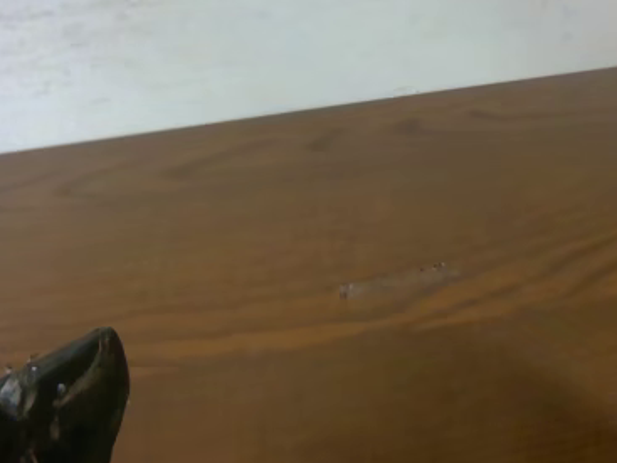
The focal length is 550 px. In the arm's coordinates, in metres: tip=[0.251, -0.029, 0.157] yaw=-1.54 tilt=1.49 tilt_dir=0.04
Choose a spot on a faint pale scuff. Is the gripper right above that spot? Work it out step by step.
Faint pale scuff: at (397, 283)
Spot straight below the gripper: below the image
Error right in the image ≈ -0.013 m
Error up in the image ≈ 0.219 m
Image right, in the arm's axes = (cos(yaw), sin(yaw)) = (cos(-1.54), sin(-1.54)) = (0.031, -1.000)
Image up, in the arm's axes = (-sin(yaw), cos(yaw)) = (1.000, 0.031)
Move = error right * image right + error up * image up = -0.013 * (0.031, -1.000) + 0.219 * (1.000, 0.031) = (0.219, 0.020) m
Goal = tip + move = (0.251, -0.029) + (0.219, 0.020) = (0.470, -0.009) m
Length of the move = sqrt(0.219^2 + 0.020^2) = 0.220 m
Lined up (within 0.02 m)? 0.220 >= 0.02, so no
